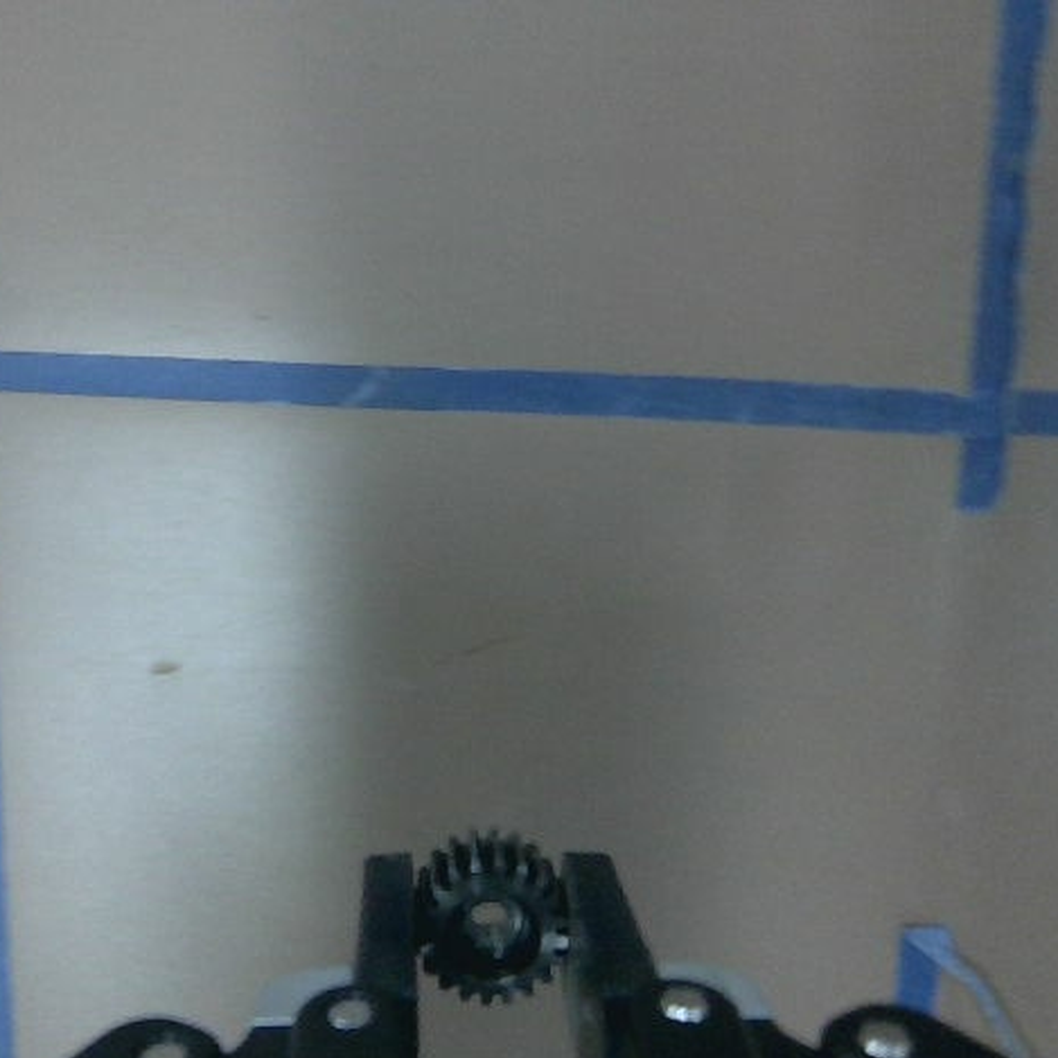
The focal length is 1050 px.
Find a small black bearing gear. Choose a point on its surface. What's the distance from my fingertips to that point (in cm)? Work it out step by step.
Where the fingertips would meet: at (486, 920), depth ≈ 16.0 cm
Small black bearing gear: at (486, 896), depth ≈ 14.4 cm
Ahead = object depth - fingertip depth = 14.4 - 16.0 = -1.6 cm
Right of the fingertips ≈ -0.1 cm
Down from the fingertips ≈ -0.9 cm
Distance = √(ahead² + right² + down²) = √((-1.6)² + (-0.1)² + (-0.9)²) = 1.8 cm
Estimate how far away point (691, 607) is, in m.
0.26
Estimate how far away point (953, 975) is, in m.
0.27
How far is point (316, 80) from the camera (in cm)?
24.7
